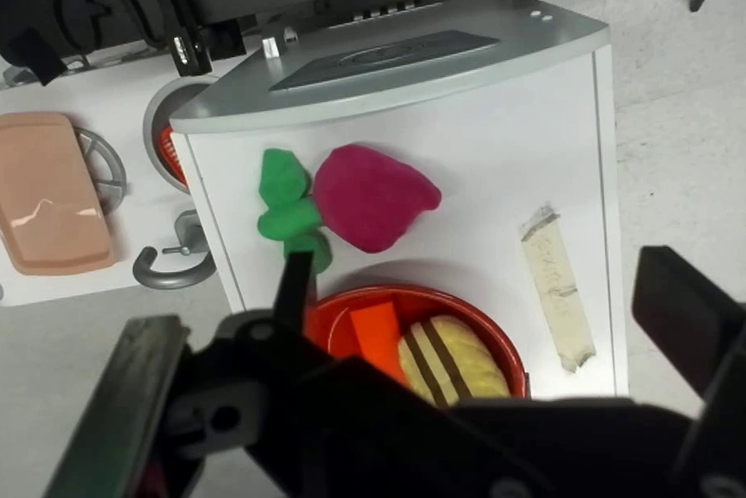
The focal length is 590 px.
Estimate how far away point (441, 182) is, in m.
0.35
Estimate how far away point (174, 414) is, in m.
0.10
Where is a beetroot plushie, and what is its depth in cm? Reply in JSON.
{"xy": [374, 196], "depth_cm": 31.2}
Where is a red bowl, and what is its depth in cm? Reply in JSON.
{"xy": [437, 296], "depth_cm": 34.5}
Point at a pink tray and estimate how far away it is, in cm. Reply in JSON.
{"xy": [41, 193], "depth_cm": 76.9}
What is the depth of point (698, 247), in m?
1.22
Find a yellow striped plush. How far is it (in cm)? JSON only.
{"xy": [449, 362], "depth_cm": 34.9}
